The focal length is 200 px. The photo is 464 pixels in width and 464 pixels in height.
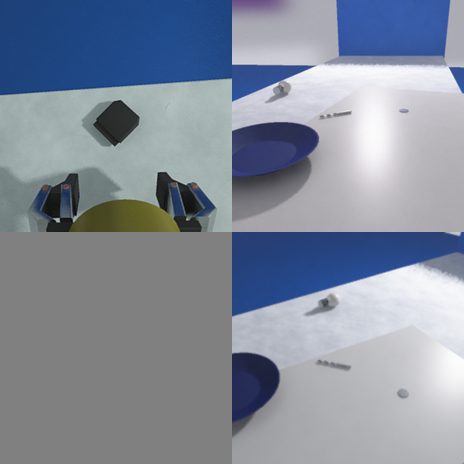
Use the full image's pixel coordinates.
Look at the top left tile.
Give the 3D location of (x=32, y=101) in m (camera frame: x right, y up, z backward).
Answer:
(-0.099, 0.017, -0.233)

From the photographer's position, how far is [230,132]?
0.665ft

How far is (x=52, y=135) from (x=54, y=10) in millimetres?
1027

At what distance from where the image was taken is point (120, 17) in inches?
38.46

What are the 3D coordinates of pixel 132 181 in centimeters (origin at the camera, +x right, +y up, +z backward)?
(1.6, -6.5, -20.2)

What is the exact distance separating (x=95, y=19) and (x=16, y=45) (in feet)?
1.409

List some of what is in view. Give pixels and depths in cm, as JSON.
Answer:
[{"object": "plug", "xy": [117, 122], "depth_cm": 20.8}]

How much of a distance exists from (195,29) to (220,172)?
887mm

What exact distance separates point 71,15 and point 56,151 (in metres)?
0.981

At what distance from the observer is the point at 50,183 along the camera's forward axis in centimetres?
21.0

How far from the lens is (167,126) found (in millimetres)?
210

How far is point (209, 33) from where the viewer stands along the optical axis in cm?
90.9

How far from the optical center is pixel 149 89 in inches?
8.69

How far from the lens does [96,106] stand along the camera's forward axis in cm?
22.3

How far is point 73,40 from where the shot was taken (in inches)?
38.54
